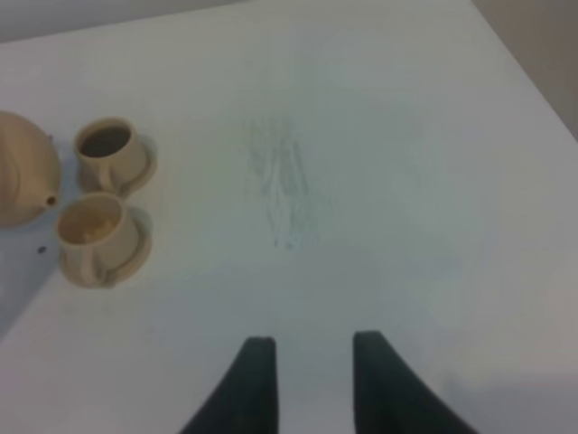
Operator: How distant is the spot at (389, 270) from the spot at (343, 393) (cm)? Just the number.
Robot: 10.3
Operator: Range to the spot at (539, 233) (cm)? Just the number.
Robot: 42.9
Operator: Distance between the spot at (539, 233) and the spot at (1, 152) please
Answer in cm. Just the number.
Robot: 38.2
Operator: Please report how much more distance separates the camera from the spot at (106, 45) than from the spot at (389, 270). Answer in cm. Just the number.
Robot: 23.2
Operator: Could you tell me how far apart the spot at (31, 239) and the spot at (106, 45) really are (cm)? Just the number.
Robot: 28.4
